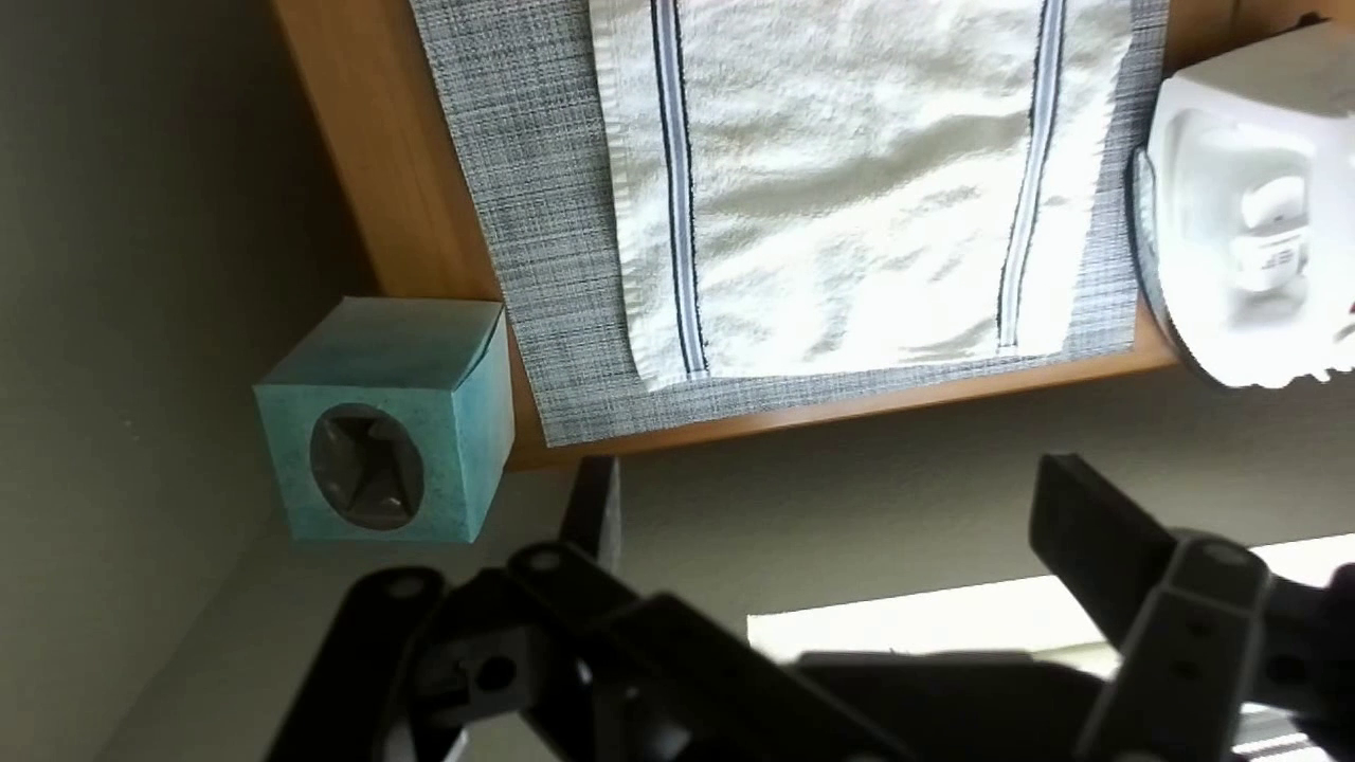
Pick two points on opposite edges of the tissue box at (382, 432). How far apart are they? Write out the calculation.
True size ~ 16.1 cm
Opposite edges: (381, 539), (385, 298)
Size in the image = sqrt((385 - 381)**2 + (539 - 298)**2) = 241 px
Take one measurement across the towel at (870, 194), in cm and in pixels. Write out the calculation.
True size ~ 31.5 cm
Opposite edges: (613, 194), (1092, 194)
Size in the image = 1092 - 613 = 479 px
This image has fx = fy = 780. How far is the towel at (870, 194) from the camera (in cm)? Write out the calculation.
Distance = focal length * true size / size in the image = 780 * 31.5 / 479 = 51.3 cm
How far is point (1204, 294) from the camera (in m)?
0.515
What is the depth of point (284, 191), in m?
0.875
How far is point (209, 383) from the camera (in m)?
0.718
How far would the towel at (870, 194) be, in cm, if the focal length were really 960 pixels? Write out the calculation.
Distance = focal length * true size / size in the image = 960 * 31.5 / 479 = 63.1 cm
